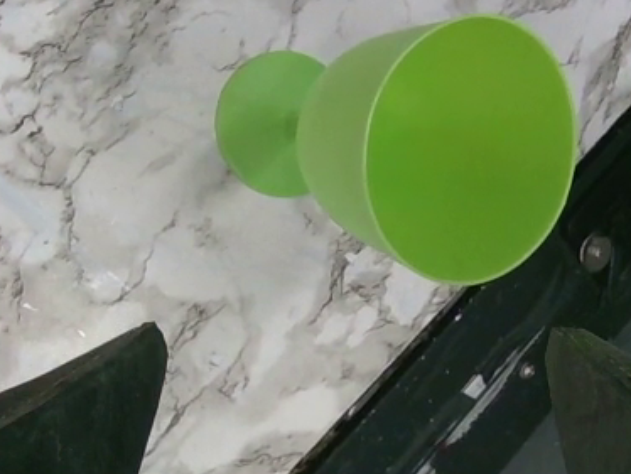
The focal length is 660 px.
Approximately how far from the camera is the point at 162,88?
32.5 cm

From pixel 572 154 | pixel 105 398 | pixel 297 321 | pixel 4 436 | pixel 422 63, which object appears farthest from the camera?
pixel 297 321

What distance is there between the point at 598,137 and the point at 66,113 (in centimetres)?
33.3

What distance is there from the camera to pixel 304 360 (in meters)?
0.38

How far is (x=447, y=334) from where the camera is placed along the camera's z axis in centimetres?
42.2

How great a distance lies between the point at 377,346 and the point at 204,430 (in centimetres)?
11.1

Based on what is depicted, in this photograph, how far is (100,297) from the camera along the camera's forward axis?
0.33 metres

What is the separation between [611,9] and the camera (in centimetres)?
42.4

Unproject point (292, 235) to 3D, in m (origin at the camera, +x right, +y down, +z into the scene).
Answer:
(-0.012, -0.001, 0.365)

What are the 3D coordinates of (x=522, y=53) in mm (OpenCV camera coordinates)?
(67, -60, 210)

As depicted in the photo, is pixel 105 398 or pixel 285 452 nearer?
pixel 105 398

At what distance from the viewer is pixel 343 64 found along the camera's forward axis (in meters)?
0.22

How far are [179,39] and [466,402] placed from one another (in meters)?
0.29

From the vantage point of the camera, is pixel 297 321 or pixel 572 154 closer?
pixel 572 154

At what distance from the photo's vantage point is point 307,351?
38.3 centimetres

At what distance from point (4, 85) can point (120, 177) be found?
61 mm

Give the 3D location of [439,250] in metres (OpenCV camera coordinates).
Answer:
(0.042, 0.005, 0.222)

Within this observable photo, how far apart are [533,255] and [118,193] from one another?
26.7 cm

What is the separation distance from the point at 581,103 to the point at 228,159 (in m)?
0.24

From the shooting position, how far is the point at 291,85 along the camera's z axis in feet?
1.14

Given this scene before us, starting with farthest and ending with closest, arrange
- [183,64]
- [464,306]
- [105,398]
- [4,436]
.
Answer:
1. [464,306]
2. [183,64]
3. [105,398]
4. [4,436]

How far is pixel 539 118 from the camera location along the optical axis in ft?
0.74

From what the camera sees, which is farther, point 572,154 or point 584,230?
point 584,230
